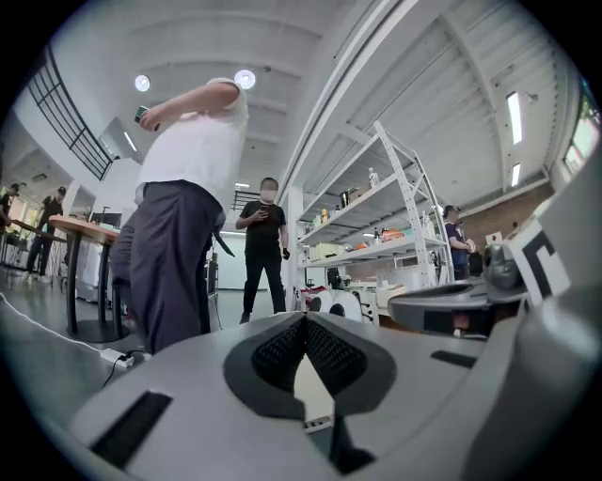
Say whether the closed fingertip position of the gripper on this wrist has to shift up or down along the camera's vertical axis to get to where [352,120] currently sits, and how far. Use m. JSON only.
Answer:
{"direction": "up", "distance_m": 1.670}

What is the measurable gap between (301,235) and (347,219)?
1073 mm

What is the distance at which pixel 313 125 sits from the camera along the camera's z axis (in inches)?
67.78

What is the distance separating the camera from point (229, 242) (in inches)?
175.27

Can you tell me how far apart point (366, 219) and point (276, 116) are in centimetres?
430.0

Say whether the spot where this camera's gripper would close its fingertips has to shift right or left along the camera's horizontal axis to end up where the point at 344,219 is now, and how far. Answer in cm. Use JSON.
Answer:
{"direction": "right", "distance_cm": 43.0}

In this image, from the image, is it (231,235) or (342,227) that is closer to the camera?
(342,227)

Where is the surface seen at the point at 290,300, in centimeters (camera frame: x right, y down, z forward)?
(-16.7, 78.3, 180.2)

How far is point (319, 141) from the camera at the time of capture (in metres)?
1.732

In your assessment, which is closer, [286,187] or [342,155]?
[342,155]

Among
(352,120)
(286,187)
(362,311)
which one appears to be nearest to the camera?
(362,311)

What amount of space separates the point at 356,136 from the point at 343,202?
1198 mm

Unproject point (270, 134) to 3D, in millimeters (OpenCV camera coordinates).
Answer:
(-1077, -3566, 4020)

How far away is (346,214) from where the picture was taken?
1.308 m

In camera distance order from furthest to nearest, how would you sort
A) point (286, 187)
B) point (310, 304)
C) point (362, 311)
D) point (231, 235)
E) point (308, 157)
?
point (231, 235) > point (286, 187) > point (308, 157) > point (310, 304) > point (362, 311)

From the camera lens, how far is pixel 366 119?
146.4 centimetres

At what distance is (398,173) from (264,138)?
4.980m

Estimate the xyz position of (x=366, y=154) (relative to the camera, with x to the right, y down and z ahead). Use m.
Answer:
(0.555, -0.762, 1.067)

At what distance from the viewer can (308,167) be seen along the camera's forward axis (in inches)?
87.17

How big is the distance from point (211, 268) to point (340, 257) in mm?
2038

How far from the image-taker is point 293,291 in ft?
6.061

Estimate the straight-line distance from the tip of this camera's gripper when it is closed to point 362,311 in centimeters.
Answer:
88.5

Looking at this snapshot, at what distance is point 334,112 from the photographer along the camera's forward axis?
4.288 ft

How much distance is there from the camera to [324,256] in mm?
1560

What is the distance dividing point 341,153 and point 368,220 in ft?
4.581

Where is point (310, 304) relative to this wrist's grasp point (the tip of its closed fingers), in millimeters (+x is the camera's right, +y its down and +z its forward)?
(64, 513, 1090)
